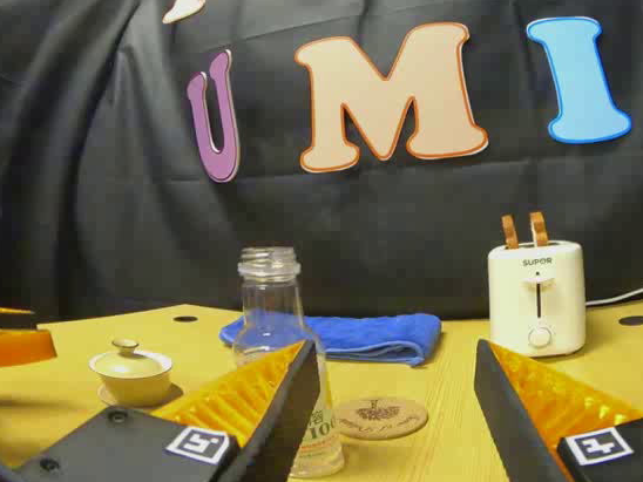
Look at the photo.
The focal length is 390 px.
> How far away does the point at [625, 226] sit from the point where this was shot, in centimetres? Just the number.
49.6
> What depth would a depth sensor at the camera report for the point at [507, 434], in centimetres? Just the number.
9.0
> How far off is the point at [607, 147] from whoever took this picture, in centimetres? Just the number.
49.4
